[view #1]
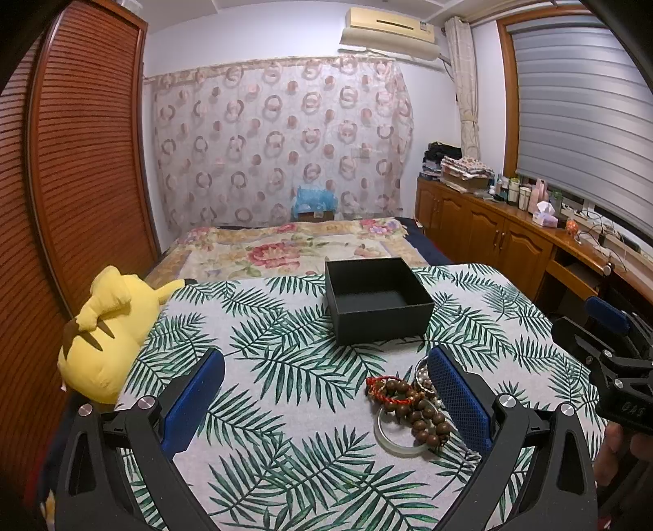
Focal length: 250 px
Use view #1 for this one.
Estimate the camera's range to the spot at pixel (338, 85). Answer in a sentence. I'd estimate 1.66 metres.
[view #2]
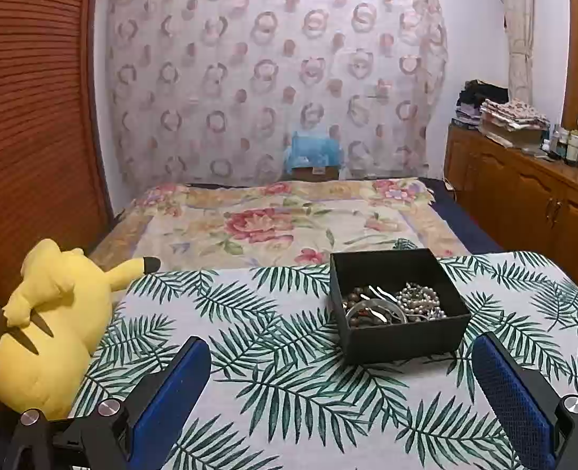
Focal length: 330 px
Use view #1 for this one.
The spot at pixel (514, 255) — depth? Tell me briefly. Roughly 1.15 metres from the viewpoint.
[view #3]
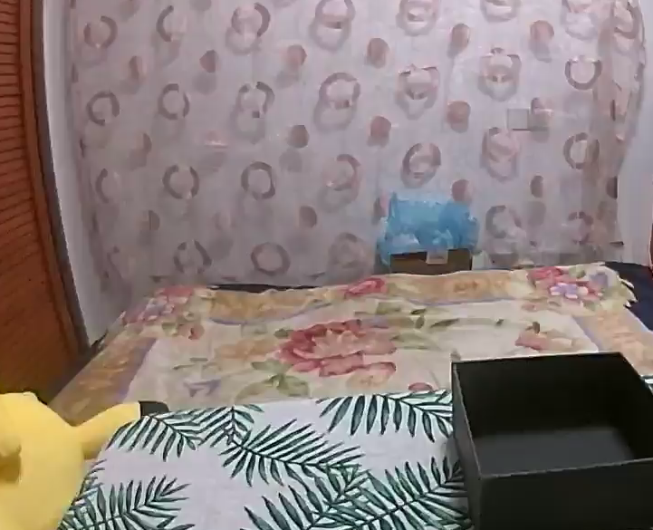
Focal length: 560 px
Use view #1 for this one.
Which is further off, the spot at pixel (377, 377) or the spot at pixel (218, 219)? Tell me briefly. The spot at pixel (218, 219).
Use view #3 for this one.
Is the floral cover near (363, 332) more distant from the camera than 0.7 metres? Yes
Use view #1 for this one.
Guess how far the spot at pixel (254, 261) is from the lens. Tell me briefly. Looks like 1.16 metres.
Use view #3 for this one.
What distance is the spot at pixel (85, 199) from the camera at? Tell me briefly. Maybe 2.26 metres.
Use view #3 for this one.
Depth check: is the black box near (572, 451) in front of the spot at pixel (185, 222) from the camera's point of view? Yes
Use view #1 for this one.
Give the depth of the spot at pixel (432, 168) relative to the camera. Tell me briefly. Estimated at 1.97 metres.
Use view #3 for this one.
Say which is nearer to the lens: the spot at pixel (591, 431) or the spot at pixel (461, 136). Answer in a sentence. The spot at pixel (591, 431) is closer to the camera.
